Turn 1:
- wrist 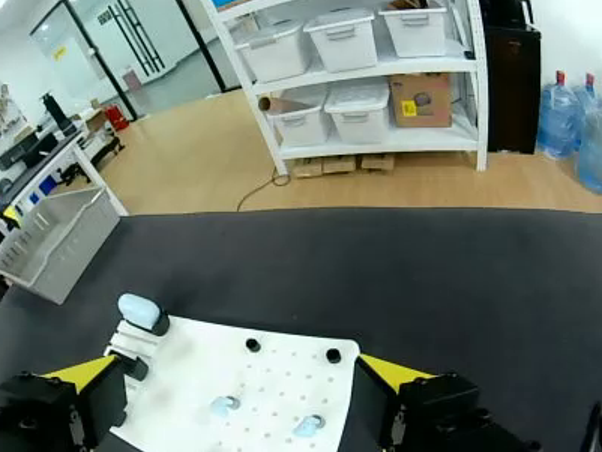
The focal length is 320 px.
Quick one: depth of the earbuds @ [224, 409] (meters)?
0.244

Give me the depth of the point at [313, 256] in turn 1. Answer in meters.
0.367

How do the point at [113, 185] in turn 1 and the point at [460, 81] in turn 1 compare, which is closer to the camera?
point at [460, 81] in turn 1

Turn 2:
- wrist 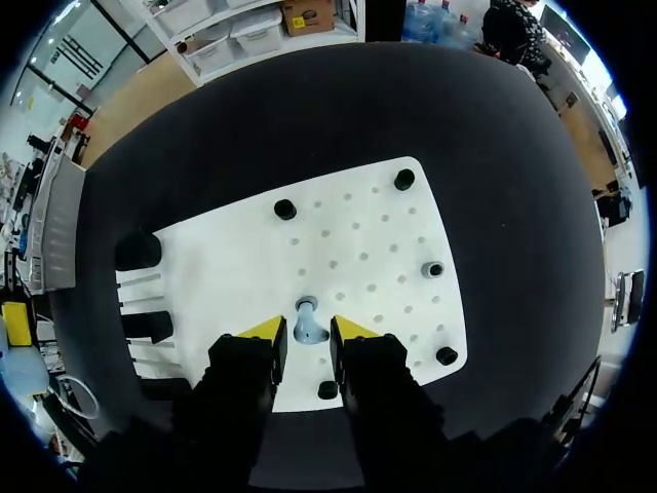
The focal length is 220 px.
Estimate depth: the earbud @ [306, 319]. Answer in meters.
0.100

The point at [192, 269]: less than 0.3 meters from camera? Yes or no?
yes

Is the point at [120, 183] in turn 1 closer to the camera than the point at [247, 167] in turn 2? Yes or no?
no

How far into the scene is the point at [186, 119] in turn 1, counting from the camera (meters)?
3.214

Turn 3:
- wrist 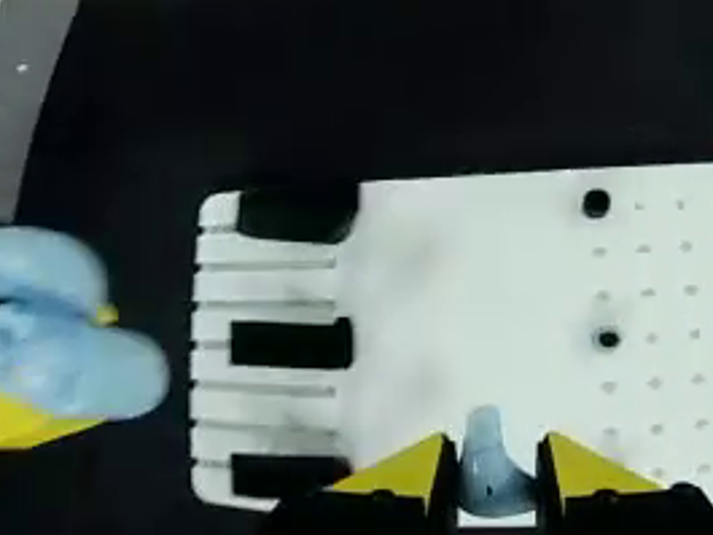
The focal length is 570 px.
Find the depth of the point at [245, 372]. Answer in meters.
0.270

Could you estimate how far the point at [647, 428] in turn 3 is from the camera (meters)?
0.207

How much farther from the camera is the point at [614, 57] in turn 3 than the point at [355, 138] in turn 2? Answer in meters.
0.099

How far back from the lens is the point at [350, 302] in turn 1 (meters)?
0.310

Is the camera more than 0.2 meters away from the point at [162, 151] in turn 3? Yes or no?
yes

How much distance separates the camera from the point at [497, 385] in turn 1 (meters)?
0.206

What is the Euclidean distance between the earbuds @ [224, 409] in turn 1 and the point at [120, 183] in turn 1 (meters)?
2.891

